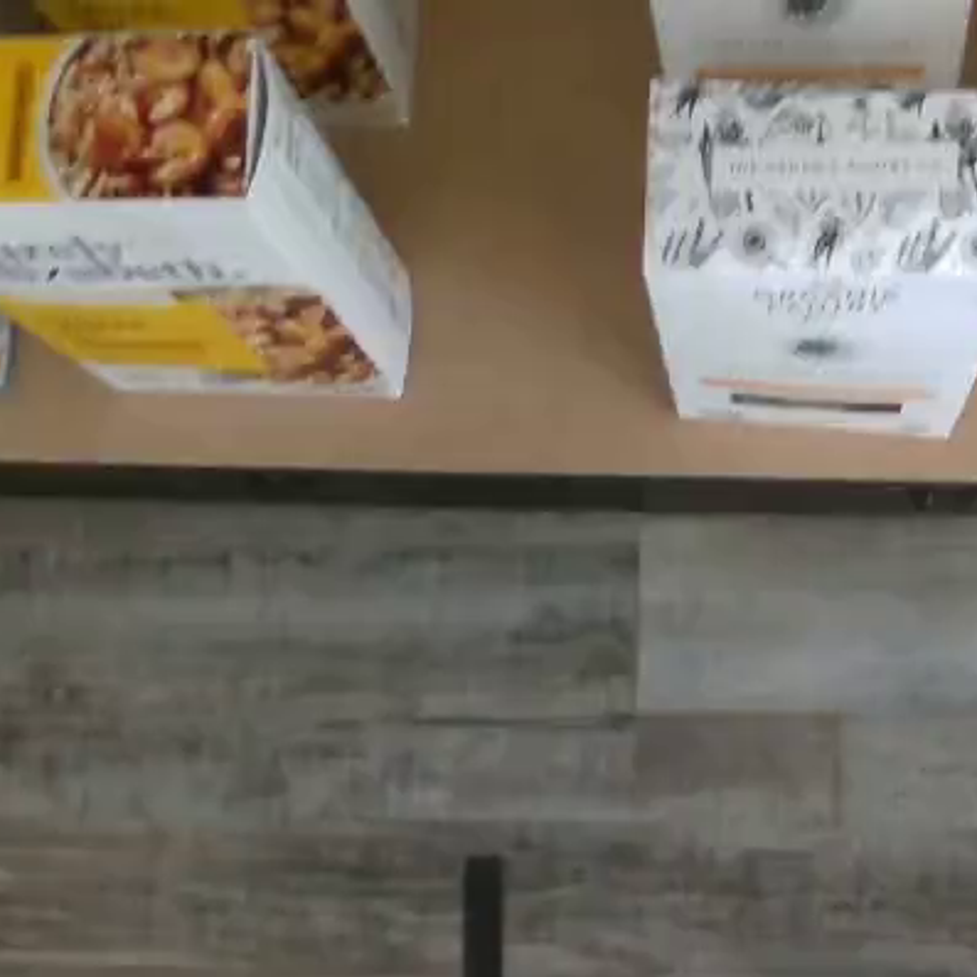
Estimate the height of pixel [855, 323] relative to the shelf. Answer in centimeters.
13.9cm
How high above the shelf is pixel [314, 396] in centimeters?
0.0cm
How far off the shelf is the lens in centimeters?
63.4cm
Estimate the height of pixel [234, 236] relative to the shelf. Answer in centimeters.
17.7cm
